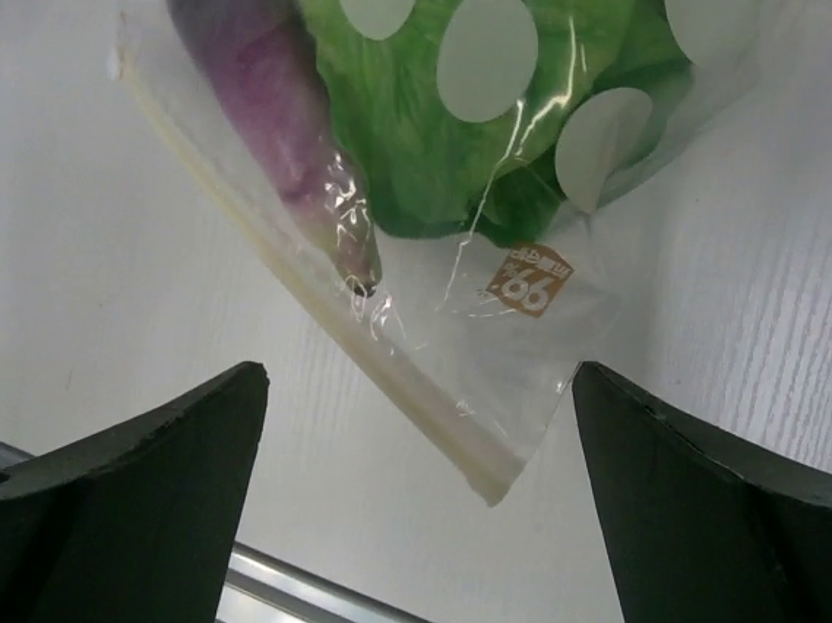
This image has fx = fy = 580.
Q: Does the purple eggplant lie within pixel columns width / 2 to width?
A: no
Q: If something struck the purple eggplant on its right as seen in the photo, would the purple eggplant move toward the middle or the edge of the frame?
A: the edge
